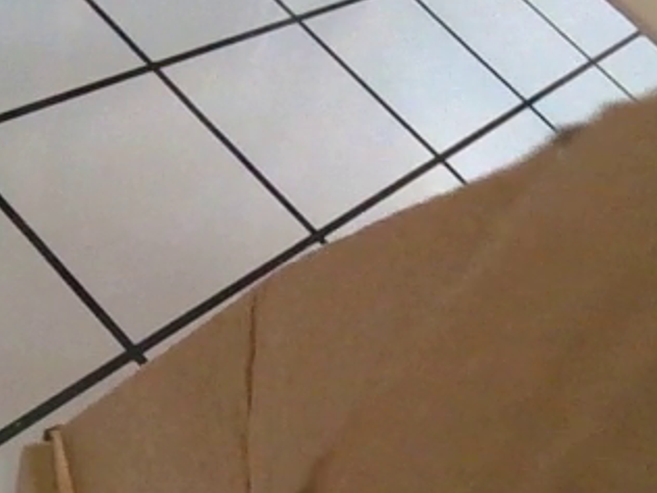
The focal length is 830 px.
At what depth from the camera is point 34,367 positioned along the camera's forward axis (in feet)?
0.773

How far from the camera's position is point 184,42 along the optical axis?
36.6cm

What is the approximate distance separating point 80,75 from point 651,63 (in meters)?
0.419

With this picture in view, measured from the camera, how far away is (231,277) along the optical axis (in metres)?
0.295

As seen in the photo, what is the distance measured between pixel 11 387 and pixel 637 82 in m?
0.465

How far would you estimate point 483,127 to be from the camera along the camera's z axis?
438mm

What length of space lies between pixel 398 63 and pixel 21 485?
1.000 ft

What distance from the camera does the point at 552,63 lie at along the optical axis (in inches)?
20.51

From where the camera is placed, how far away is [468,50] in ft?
1.581

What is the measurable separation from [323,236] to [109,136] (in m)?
0.091

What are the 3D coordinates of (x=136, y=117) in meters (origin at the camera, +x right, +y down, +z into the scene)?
(-0.075, -0.050, 0.323)

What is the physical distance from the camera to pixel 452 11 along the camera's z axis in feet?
1.643

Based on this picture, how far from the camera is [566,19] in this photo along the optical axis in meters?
0.570

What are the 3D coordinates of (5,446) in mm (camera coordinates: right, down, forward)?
(-89, 55, 217)

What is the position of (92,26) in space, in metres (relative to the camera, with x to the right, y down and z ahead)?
(-0.098, -0.091, 0.344)

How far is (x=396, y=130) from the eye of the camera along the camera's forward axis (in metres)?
0.400
